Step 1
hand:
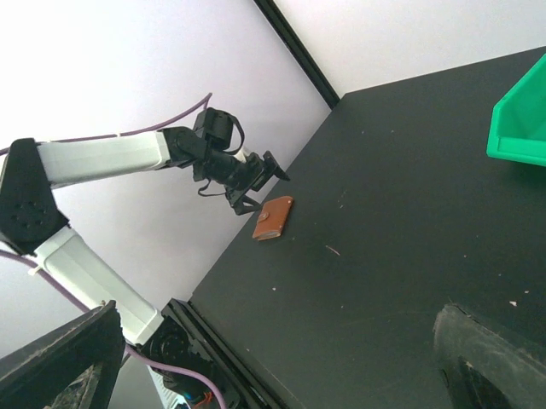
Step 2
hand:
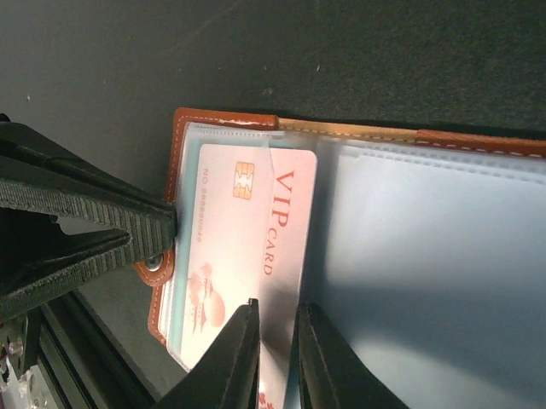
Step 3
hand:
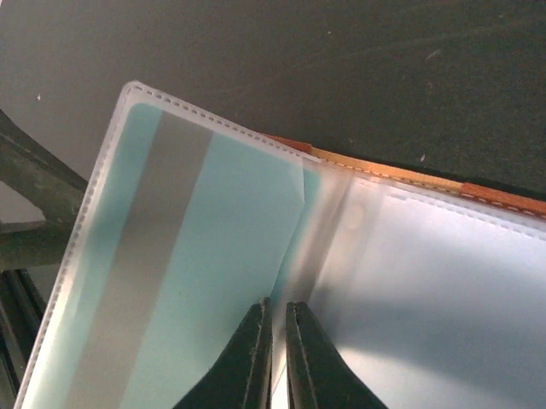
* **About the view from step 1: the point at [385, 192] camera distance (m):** 0.586
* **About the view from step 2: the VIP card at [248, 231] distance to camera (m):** 0.102
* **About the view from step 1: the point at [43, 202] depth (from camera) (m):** 0.400
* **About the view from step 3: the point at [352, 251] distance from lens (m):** 0.088
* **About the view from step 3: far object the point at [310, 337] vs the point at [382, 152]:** point at [382, 152]
